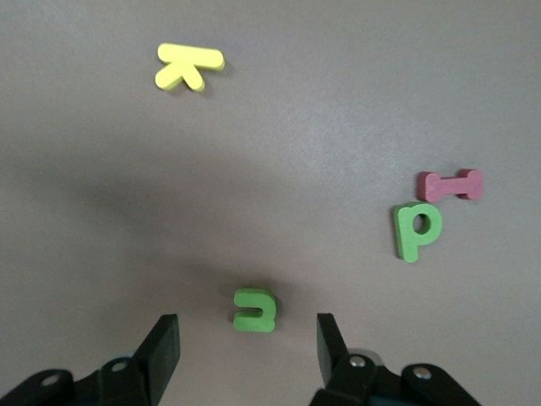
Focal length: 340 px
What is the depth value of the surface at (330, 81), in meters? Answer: The camera is 0.181 meters from the surface at (330, 81).
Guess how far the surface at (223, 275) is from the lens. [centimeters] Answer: 19.3 centimeters or so.
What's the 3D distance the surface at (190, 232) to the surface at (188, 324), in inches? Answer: The distance is about 2.2 inches.
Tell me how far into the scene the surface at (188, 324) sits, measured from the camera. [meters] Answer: About 0.196 meters from the camera.
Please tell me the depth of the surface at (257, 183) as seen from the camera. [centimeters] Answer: I'd estimate 18.7 centimeters.
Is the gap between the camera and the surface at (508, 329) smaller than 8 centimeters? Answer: no
